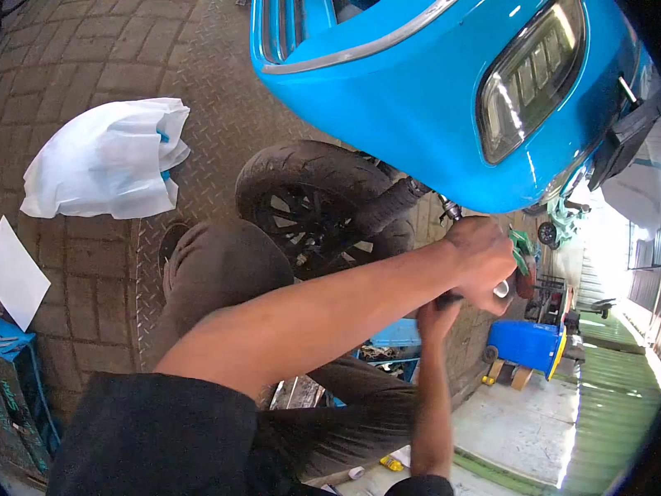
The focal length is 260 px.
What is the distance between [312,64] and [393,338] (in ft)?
2.94

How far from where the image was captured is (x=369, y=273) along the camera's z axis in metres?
0.22

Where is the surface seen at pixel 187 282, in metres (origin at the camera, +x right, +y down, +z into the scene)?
(-0.136, 0.035, 0.215)

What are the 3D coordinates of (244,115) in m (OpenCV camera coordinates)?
(-0.244, -0.387, 0.636)

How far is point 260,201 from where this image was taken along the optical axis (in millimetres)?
542

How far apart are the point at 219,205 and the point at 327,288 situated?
21.84 inches

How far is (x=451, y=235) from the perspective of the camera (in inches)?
11.13

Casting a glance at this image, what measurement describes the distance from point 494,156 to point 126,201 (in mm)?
616

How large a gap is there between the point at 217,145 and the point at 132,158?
287 mm

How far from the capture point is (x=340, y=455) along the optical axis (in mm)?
391

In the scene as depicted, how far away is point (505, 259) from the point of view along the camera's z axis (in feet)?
0.89

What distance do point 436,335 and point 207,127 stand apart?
0.73m

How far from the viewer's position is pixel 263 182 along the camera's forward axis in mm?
481

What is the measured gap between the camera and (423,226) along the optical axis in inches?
22.08

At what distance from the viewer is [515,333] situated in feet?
5.84

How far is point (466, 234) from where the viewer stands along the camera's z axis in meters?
0.28

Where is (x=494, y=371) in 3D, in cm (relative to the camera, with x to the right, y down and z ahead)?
(153.7, 113.2, 177.5)
